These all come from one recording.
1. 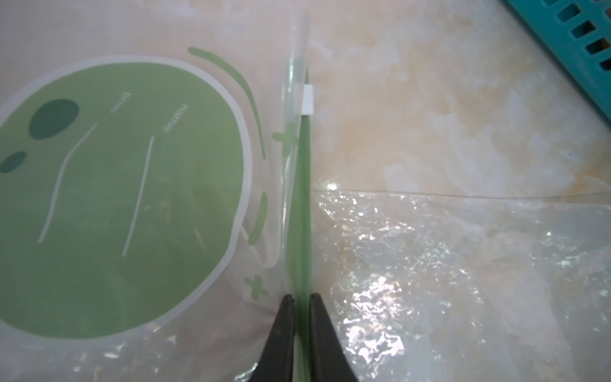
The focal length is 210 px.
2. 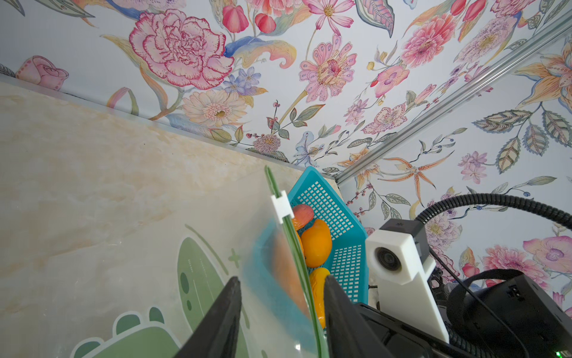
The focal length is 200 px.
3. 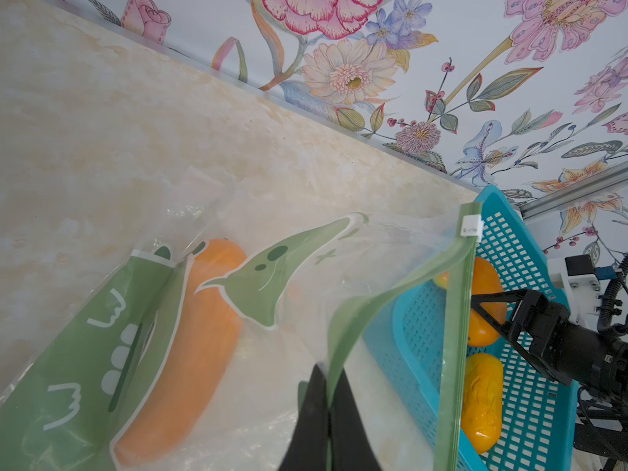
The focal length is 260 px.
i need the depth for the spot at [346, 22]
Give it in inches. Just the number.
12.8
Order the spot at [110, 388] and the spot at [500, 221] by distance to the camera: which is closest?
spot at [110, 388]
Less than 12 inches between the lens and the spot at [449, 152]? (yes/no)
no
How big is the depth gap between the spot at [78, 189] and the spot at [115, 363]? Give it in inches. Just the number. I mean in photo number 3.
1.4
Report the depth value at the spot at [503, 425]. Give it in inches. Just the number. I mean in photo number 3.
13.3
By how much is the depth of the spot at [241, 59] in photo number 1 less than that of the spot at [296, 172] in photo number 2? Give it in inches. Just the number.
23.7
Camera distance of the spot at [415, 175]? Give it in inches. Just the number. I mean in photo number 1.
4.4
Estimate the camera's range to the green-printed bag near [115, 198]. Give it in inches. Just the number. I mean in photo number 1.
3.7
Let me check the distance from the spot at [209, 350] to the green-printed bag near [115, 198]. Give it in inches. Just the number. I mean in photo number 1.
3.0
